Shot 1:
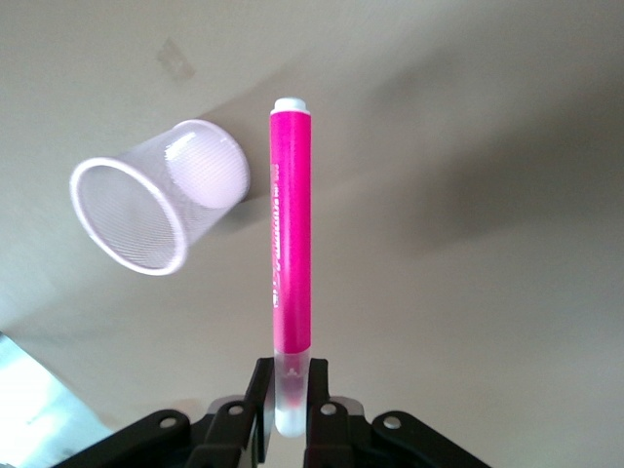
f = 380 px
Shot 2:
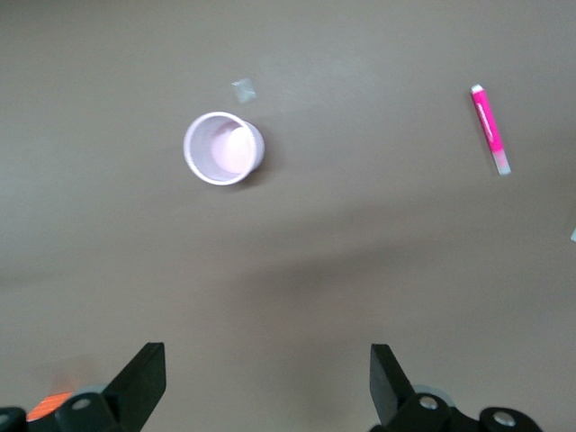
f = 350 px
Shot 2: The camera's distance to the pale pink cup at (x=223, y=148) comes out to 0.53 meters.
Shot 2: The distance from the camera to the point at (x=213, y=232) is 0.56 meters.
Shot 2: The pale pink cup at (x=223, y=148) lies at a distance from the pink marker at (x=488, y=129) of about 0.39 meters.
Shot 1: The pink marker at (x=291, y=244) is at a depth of 0.14 meters.
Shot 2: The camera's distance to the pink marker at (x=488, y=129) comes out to 0.49 meters.
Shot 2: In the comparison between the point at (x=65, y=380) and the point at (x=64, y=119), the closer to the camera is the point at (x=64, y=119).
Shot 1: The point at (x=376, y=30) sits 0.23 meters from the camera.
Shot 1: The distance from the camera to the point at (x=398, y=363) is 0.38 meters.
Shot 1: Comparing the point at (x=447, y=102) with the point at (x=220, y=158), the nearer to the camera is the point at (x=447, y=102).
